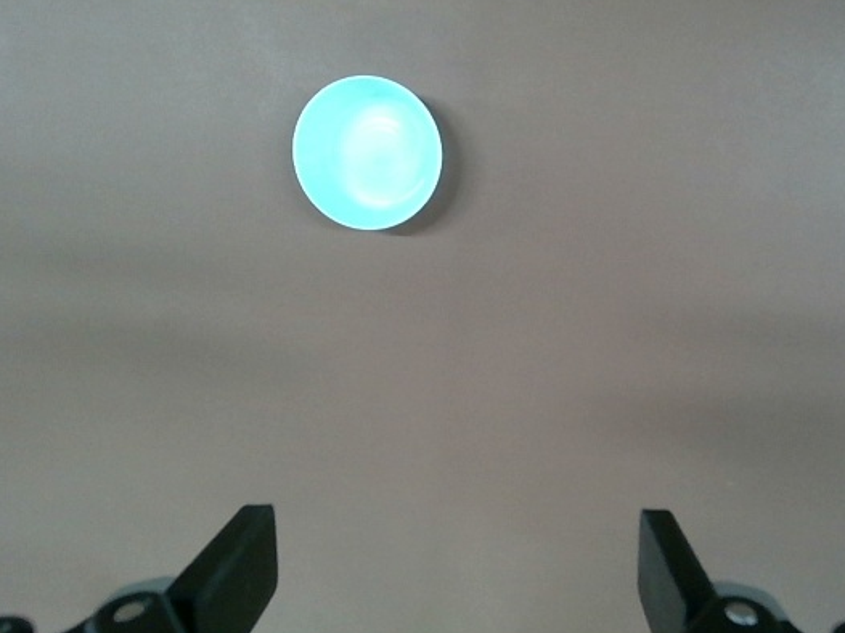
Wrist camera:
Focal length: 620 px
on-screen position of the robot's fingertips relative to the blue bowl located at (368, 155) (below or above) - below
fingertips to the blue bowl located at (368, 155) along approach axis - 15.2 inches
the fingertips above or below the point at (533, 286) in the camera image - below
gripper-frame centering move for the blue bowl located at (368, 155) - left by 4.0 inches, up by 5.4 inches
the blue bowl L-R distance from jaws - left by 4.0 inches
